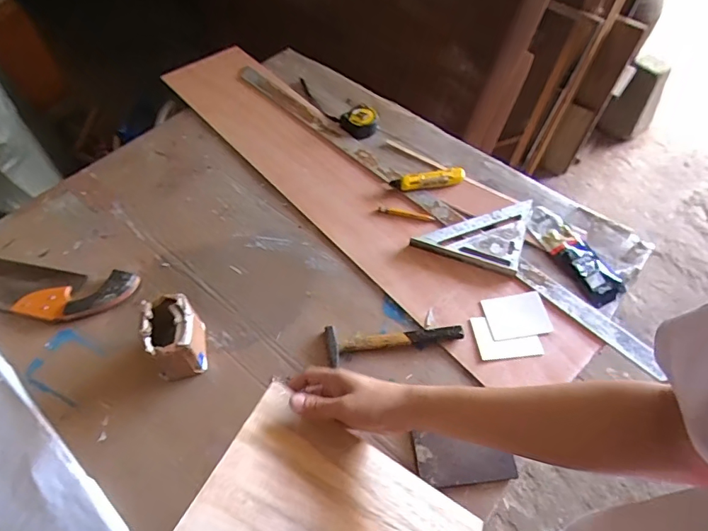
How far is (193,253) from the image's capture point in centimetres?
80.2

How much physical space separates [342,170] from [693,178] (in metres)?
1.910

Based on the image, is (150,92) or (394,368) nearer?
(394,368)

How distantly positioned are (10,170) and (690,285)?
220.9 centimetres

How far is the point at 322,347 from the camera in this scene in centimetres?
70.2

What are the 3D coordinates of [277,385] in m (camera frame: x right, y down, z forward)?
(-0.085, 0.134, 0.526)

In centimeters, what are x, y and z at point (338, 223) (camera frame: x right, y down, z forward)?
(-2.8, -7.5, 83.7)

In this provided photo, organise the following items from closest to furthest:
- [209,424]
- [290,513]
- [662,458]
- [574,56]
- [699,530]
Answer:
[699,530], [662,458], [290,513], [209,424], [574,56]

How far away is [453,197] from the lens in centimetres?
91.6

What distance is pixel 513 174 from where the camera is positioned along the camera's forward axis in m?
0.930

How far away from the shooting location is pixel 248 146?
938 millimetres

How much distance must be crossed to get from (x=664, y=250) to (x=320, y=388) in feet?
5.838

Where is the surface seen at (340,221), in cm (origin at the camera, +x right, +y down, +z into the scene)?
(-2.5, -7.7, 83.9)

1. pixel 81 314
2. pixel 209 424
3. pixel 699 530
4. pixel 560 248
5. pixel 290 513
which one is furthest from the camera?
pixel 560 248

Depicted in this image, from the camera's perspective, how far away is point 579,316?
2.444ft

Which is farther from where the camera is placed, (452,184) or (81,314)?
(452,184)

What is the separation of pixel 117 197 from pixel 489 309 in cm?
68.2

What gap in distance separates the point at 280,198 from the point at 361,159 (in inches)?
7.11

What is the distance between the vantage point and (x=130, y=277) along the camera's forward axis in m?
0.746

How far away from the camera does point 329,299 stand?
0.760 metres

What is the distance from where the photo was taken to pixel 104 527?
0.563 meters

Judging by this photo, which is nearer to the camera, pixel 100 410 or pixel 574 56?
pixel 100 410

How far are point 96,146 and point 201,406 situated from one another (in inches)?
67.80
